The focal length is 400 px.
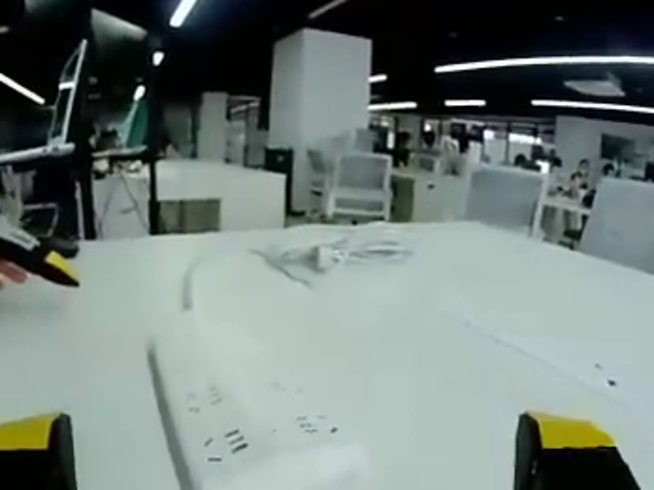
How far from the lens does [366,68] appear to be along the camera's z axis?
4.671 metres

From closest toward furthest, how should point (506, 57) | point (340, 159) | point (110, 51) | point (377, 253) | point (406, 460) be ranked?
point (406, 460) < point (377, 253) < point (110, 51) < point (340, 159) < point (506, 57)

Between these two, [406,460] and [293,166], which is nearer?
[406,460]

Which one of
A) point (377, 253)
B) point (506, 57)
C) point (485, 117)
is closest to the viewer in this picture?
point (377, 253)

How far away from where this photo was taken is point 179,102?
5105mm

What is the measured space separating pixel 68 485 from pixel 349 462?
15.3cm

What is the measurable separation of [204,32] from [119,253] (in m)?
5.102

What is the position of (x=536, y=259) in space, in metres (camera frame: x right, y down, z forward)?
(0.417, 0.027, 0.717)

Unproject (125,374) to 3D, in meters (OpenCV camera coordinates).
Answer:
(-0.160, 0.104, 0.279)

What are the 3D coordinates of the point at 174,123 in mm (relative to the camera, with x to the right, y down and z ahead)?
(-2134, -1733, 5176)

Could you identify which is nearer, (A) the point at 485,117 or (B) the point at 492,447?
(B) the point at 492,447

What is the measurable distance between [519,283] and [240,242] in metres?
0.495

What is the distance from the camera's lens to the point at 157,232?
1836mm

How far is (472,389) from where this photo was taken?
29.1cm

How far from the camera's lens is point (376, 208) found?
3.122 m

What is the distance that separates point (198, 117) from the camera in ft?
17.332

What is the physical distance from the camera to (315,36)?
4392 millimetres

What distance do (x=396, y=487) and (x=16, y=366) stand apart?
312mm

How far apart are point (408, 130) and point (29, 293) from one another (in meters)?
5.293

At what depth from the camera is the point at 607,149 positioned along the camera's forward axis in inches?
158.48

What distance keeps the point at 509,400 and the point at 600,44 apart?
487.5cm

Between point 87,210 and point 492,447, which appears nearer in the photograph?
point 492,447

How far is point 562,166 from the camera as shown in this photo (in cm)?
451.7
